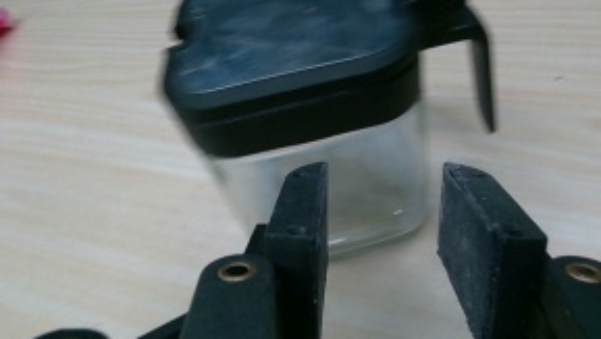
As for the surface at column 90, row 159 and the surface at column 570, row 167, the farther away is the surface at column 90, row 159.
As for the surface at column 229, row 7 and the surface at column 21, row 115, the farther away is the surface at column 21, row 115.
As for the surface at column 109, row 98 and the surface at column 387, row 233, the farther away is the surface at column 109, row 98.
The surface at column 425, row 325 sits 15.4 centimeters from the camera.
